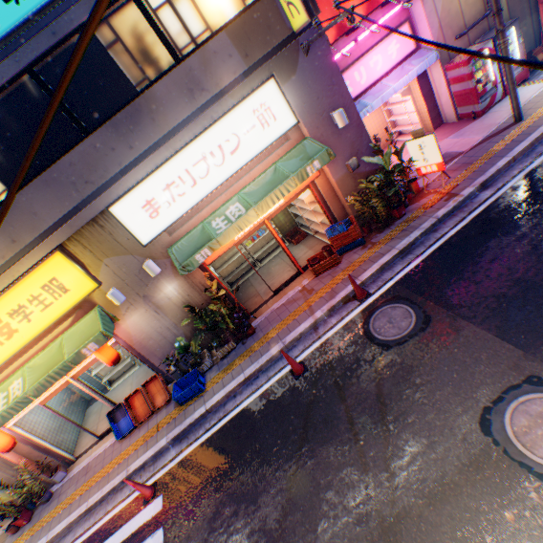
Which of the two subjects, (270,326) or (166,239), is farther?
(270,326)

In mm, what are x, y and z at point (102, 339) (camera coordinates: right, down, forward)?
(-4430, 1790, 7865)

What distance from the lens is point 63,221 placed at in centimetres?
732

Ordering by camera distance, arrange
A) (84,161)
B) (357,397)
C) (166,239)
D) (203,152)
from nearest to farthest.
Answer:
(357,397) < (84,161) < (203,152) < (166,239)

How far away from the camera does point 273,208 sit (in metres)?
9.23

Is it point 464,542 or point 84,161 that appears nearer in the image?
point 464,542

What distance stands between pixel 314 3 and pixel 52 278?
358 inches

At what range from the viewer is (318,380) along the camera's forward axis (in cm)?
719

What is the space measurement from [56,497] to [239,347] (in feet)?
23.6

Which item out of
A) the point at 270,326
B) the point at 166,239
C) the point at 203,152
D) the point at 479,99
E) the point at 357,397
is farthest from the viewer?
the point at 479,99

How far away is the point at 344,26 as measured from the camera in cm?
945

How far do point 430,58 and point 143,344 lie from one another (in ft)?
44.7

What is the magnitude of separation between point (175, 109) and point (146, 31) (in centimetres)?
188

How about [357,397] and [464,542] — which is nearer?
[464,542]

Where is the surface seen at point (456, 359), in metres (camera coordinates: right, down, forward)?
(3.43, 1.64, 5.80)

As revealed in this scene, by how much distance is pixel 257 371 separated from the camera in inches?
331

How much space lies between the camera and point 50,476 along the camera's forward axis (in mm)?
9536

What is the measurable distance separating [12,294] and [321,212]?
925 centimetres

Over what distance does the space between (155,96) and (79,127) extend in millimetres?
1881

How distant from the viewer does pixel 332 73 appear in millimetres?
8254

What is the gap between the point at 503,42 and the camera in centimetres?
868

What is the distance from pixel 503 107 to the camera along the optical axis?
11.0 m

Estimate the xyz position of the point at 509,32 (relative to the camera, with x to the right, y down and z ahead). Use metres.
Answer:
(8.12, -8.21, 10.77)
